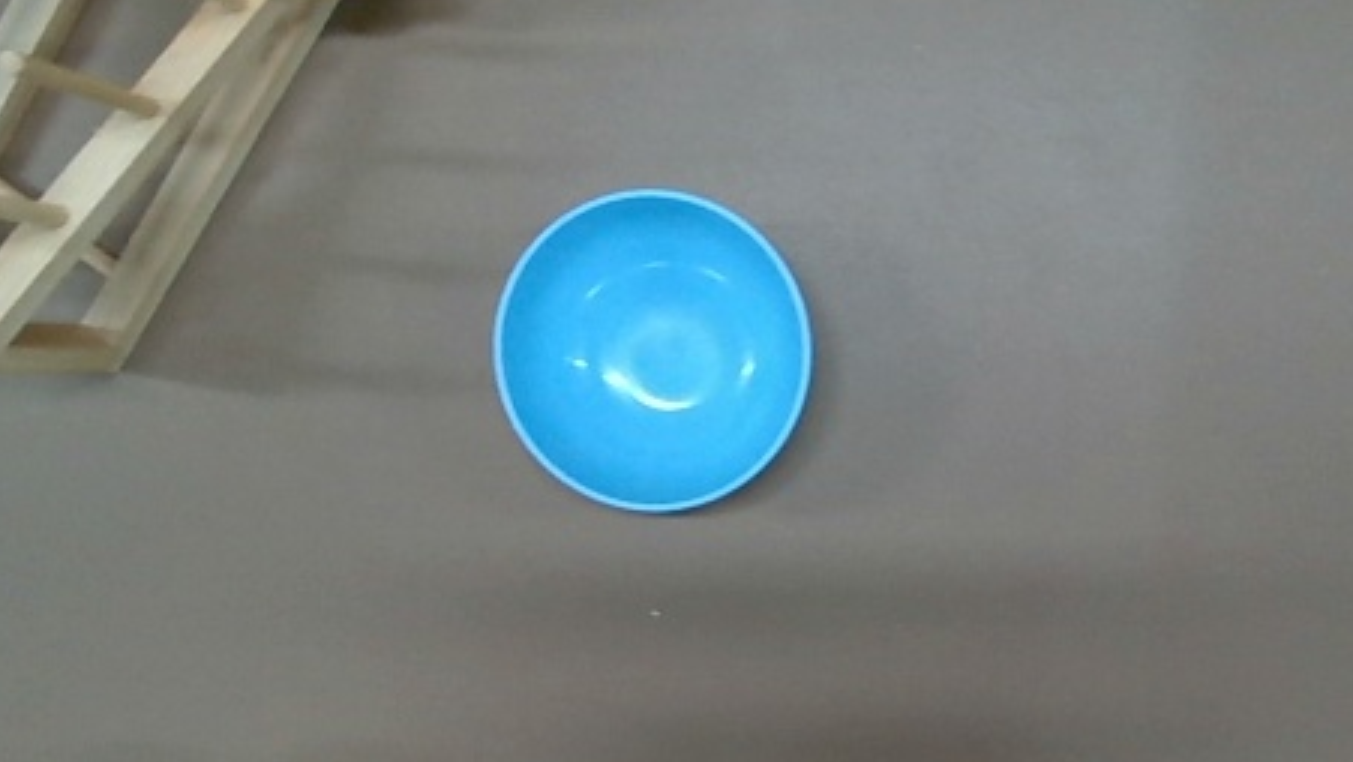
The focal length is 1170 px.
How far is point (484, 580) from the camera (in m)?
0.560
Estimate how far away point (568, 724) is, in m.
0.567
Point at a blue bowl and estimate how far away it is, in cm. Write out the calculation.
Position in the image: (652, 328)
Edge pixels: (510, 279), (794, 422)
Span in pixels = sqrt((794 - 510)^2 + (422 - 279)^2) = 318 px
Actual span ≈ 13.4 cm
Depth = focal length * actual span / span in pixels = 1170 * 13.4 / 318 = 49.3 cm
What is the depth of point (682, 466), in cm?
52.4
